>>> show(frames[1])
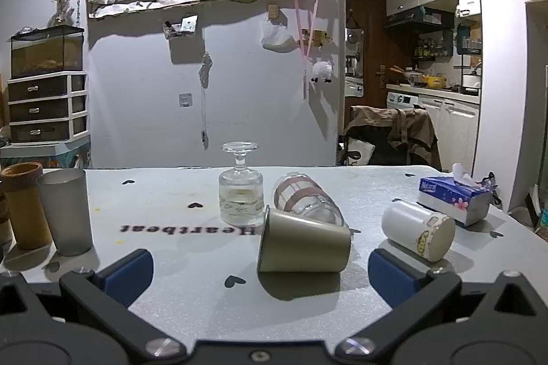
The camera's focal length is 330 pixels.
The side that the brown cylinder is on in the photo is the left.
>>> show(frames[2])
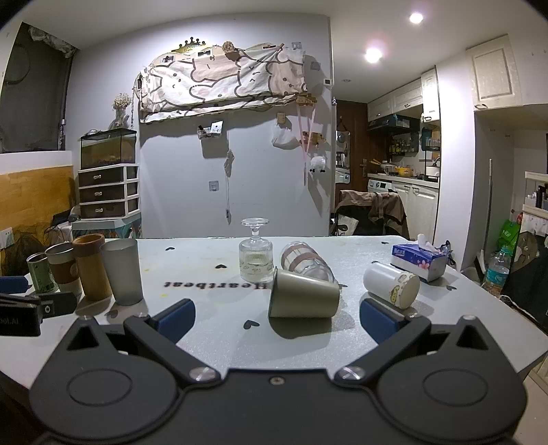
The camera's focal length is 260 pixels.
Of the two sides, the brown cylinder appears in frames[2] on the left.
